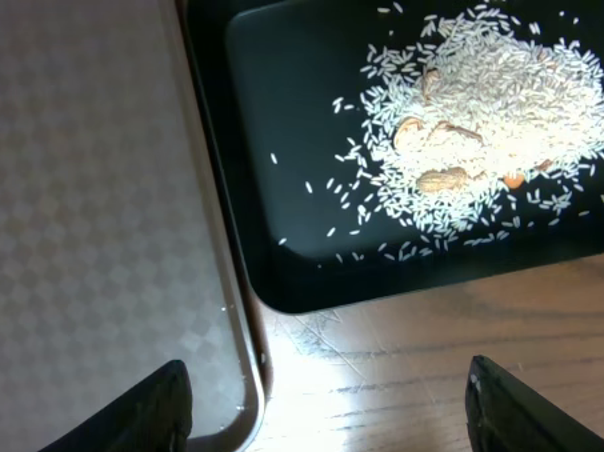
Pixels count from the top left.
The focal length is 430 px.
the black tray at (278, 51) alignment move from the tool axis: left by 0.03m, up by 0.07m
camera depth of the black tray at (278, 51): 0.26m
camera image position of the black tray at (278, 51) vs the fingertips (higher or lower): higher
